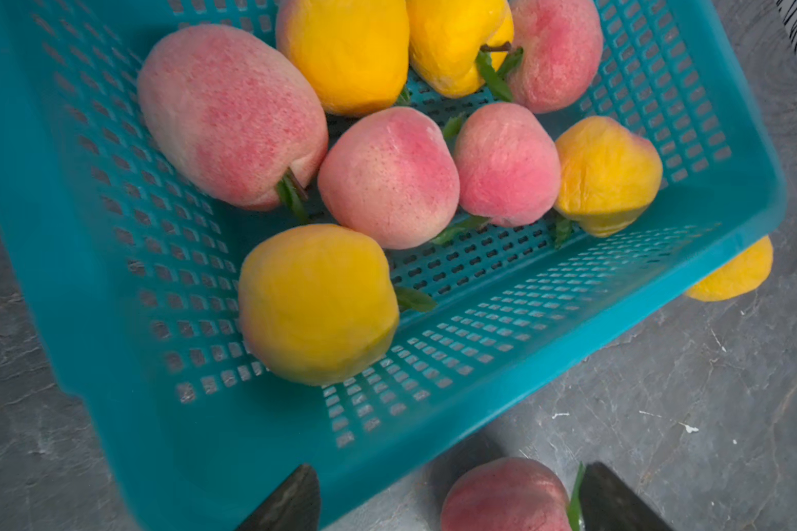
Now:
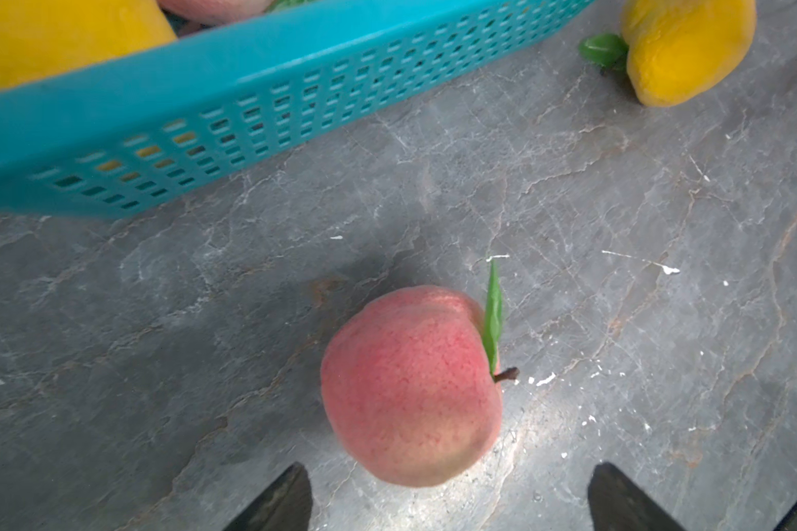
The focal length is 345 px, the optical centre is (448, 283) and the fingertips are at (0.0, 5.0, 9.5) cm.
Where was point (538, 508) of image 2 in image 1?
out of view
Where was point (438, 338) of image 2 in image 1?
[548, 530]
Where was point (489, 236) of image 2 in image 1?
[555, 397]
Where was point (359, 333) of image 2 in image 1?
[484, 509]
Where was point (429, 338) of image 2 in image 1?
[542, 530]
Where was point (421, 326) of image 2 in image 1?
[535, 517]
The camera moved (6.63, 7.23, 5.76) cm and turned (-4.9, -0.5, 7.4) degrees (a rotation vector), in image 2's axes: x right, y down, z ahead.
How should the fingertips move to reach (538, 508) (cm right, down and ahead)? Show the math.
Match in image 1: out of view, so can't triangulate
Depth by eye ~ 19.2 cm
Right of the camera ~ 5.0 cm
Down from the camera ~ 11.8 cm
From the fingertips = (right, down, depth) - fingertips = (5.0, 11.8, 19.2) - (0.0, 5.0, 9.5) = (5.0, 6.8, 9.7) cm
Between the fingers? no
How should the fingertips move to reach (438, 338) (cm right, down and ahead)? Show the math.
Match in image 1: (548, 530)
Lens distortion: small, but non-square pixels can throw off triangulation
Depth by eye ~ 11.7 cm
Right of the camera = (x - centre x) * depth / focal length = (438 - 448) * 11.7 / 345 = -0.3 cm
Down from the camera = (y - centre y) * depth / focal length = (338 - 283) * 11.7 / 345 = 1.9 cm
From the fingertips = (right, down, depth) - fingertips = (-0.3, 1.9, 11.7) - (0.0, 5.0, 9.5) = (-0.3, -3.1, 2.2) cm
Between the fingers? no
